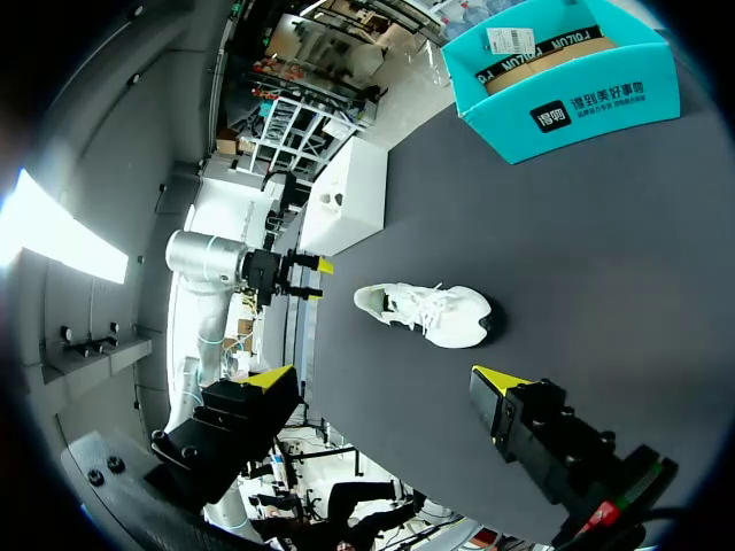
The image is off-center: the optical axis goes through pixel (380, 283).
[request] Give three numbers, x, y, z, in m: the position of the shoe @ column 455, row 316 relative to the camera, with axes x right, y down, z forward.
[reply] [0.115, 0.055, 0.379]
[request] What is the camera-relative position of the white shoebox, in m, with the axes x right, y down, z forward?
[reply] [-0.090, -0.289, 0.641]
